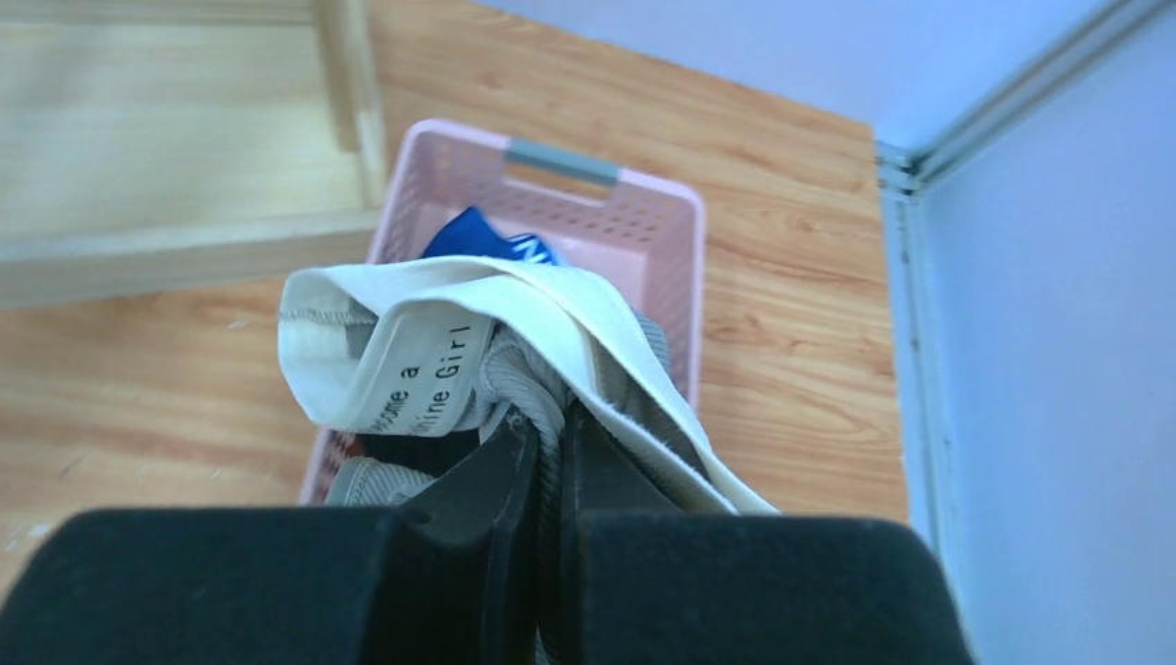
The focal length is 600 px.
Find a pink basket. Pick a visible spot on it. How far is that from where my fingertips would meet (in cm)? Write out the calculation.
Where the fingertips would meet: at (558, 407), depth ≈ 14.9 cm
Pink basket: at (630, 236), depth ≈ 47.4 cm
Ahead = object depth − fingertip depth = 47.4 − 14.9 = 32.5 cm
Right of the fingertips ≈ 4.4 cm
Down from the fingertips ≈ -9.3 cm
Distance = √(ahead² + right² + down²) = √(32.5² + 4.4² + (-9.3)²) = 34.1 cm
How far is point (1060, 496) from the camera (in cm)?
45.8
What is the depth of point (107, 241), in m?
0.343
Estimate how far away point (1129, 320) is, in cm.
43.8
